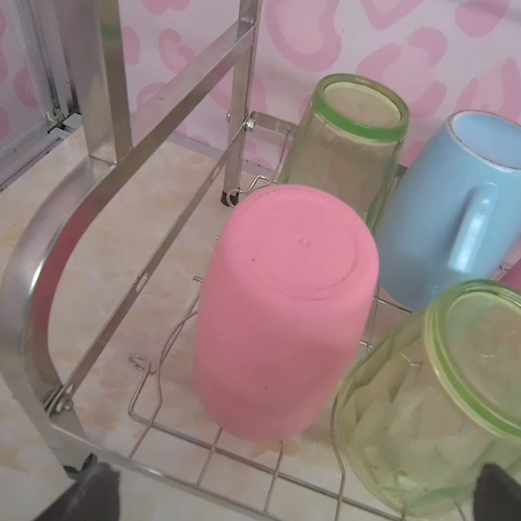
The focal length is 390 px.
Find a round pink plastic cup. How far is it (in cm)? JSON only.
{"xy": [289, 288], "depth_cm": 12.9}
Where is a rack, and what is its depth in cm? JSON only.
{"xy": [125, 135], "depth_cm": 14.8}
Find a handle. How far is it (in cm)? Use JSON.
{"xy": [483, 195], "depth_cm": 20.2}
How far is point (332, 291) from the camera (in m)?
0.133
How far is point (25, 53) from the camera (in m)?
0.387
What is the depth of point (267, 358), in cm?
14.2
